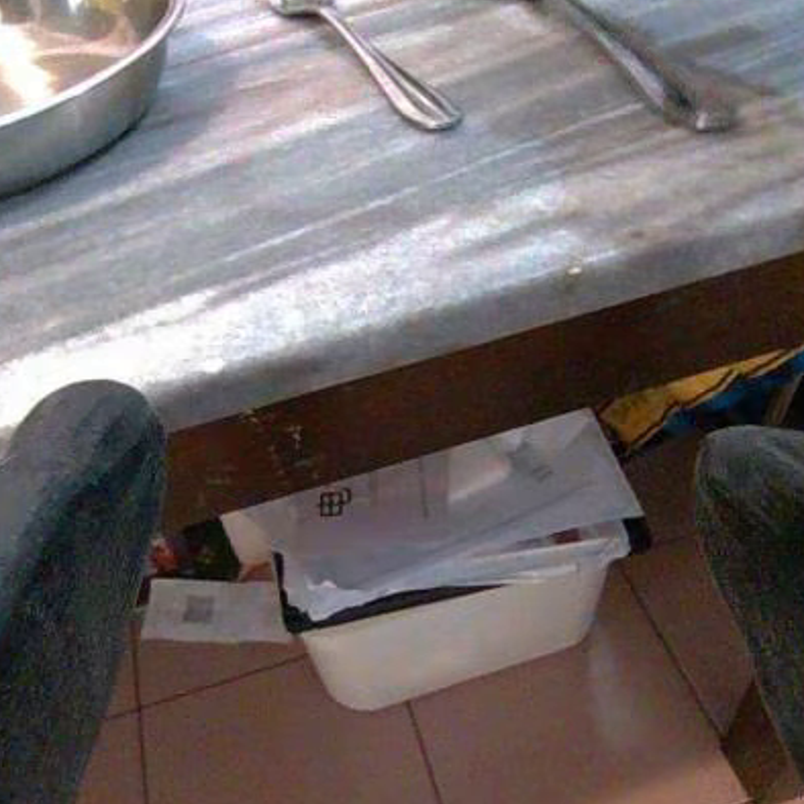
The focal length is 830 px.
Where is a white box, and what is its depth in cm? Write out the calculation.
Position in the image: (376, 662)
Edge pixels: (321, 675), (596, 605)
Size in pixels = sqrt((596 - 321)**2 + (675 - 605)**2) = 284 px
True size ~ 27.1 cm
Depth = focal length * true size / size in pixels = 830 * 27.1 / 284 = 79.2 cm
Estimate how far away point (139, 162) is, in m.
0.28
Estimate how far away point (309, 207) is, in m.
0.24
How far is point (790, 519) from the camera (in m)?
0.08
